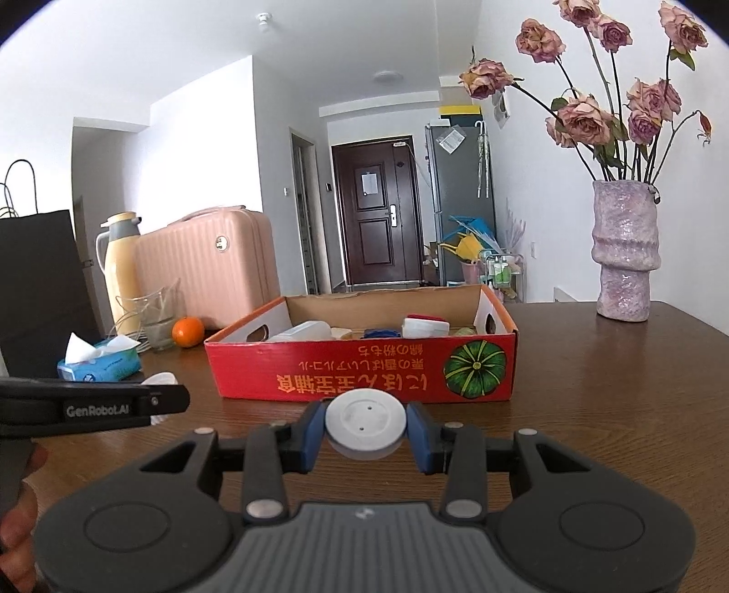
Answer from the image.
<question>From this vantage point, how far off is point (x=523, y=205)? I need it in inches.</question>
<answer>around 72 in</answer>
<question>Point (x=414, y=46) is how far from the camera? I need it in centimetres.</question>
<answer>around 238 cm</answer>
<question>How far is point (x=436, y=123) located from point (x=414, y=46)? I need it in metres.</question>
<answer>around 0.90 m</answer>
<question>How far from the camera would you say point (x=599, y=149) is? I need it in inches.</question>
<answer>around 15 in</answer>
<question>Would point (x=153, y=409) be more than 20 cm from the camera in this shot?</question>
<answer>no</answer>
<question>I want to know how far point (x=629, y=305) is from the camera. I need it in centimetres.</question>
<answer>around 45 cm</answer>
